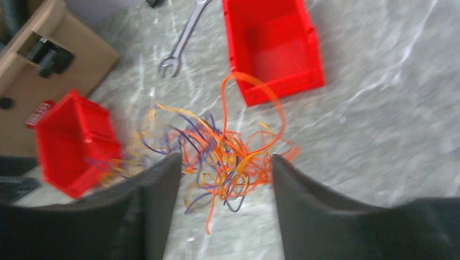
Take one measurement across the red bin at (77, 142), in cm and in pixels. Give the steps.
Physical size ≈ 16.8 cm
Edges: (44, 177), (105, 110)
Apparent size = sqrt((105 - 44)^2 + (177 - 110)^2) = 91 px
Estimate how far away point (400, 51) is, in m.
0.333
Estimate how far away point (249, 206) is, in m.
0.348
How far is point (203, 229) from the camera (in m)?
0.363
